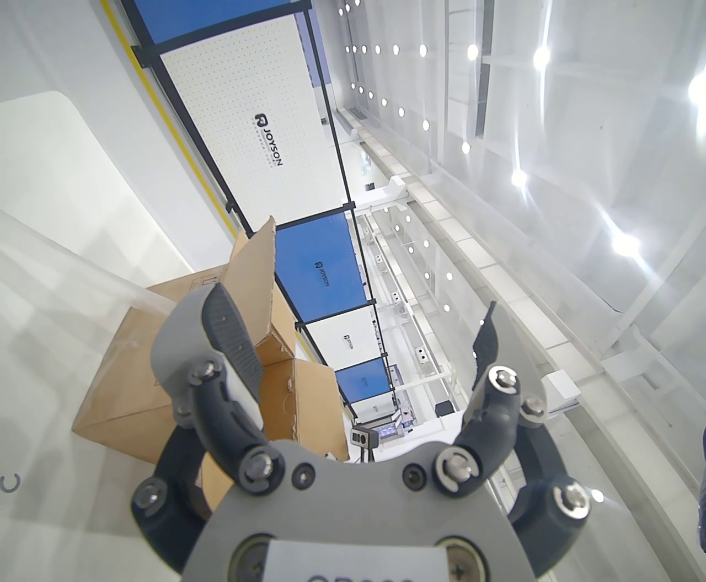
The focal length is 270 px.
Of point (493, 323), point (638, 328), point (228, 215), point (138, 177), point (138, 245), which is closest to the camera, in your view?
point (493, 323)

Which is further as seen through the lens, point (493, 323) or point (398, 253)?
point (398, 253)

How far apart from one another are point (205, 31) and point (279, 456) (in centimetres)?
255.0

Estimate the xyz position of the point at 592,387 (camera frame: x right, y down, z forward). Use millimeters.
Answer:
(4146, 1737, 4480)

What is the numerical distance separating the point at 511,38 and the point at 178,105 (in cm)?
515.3

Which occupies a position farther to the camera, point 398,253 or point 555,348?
point 398,253

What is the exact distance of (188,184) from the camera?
1.889m

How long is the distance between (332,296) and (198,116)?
7.570 feet

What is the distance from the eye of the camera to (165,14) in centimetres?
149.5

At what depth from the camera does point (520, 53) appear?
3933mm

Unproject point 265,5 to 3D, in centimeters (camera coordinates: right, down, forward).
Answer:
(-62.5, -187.6, 159.2)

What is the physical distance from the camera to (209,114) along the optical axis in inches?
75.67

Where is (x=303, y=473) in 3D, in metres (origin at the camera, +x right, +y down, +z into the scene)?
(-0.014, 0.045, 0.063)

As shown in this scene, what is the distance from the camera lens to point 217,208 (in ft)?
7.421

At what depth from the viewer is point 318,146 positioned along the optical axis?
226.1 cm

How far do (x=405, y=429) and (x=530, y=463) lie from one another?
7.646m

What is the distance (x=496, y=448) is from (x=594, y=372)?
6.534 m

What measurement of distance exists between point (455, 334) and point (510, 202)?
11.804 ft

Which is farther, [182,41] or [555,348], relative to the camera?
[555,348]

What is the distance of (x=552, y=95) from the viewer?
3827mm

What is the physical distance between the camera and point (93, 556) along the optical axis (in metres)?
0.241

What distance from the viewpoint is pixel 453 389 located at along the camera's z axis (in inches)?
274.38

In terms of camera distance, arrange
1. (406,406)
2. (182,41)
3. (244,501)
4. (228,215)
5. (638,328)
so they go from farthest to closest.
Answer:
(406,406) → (638,328) → (228,215) → (182,41) → (244,501)
